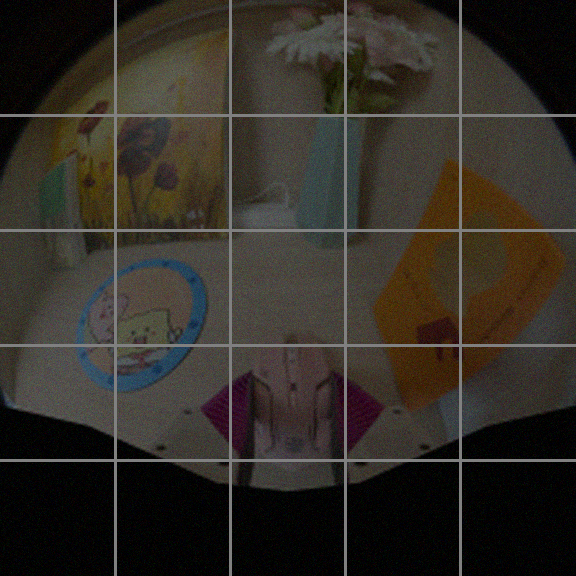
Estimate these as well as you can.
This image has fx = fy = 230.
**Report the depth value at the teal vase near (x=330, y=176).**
Approximately 25.4 centimeters.

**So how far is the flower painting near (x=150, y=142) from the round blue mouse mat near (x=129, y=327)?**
Just about 27.6 centimeters.

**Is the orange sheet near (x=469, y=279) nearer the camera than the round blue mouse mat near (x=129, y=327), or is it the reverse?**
The nearer one is the orange sheet.

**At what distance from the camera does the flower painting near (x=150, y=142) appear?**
About 24.1 centimeters.

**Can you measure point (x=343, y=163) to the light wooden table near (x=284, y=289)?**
It comes to 17.7 centimeters.

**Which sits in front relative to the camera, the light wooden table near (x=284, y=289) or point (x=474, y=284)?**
Looks like point (x=474, y=284).

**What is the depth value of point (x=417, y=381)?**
15.8 centimeters or so.

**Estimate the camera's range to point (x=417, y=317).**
I'd estimate 17.0 centimeters.

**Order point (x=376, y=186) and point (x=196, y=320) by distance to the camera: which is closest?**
Point (x=196, y=320) is nearer the lens.

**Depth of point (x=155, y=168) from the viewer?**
It's roughly 26.7 centimeters from the lens.

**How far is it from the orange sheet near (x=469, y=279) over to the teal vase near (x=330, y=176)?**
About 20.5 centimeters.

